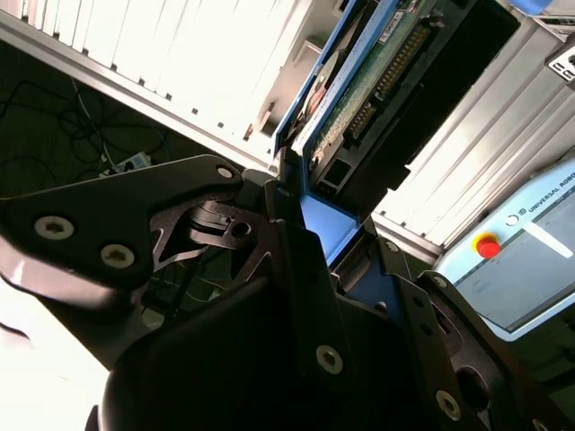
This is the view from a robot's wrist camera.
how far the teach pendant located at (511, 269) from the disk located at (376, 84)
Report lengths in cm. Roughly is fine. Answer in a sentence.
I get 56 centimeters.

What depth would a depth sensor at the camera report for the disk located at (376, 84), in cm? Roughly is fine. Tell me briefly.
Somewhere near 12 centimeters.

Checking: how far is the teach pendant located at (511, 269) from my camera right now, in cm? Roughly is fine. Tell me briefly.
Depth: 55 centimeters.

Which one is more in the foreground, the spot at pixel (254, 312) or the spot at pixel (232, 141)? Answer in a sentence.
That's the spot at pixel (254, 312).

